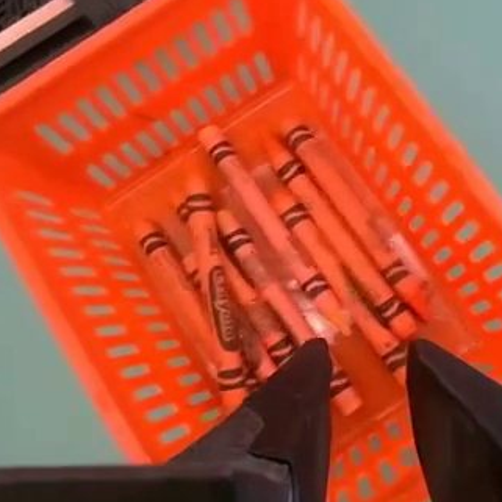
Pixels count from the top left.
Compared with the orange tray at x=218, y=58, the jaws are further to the right in the image.
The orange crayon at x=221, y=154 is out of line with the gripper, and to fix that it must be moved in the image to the right.
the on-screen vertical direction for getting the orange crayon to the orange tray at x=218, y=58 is up
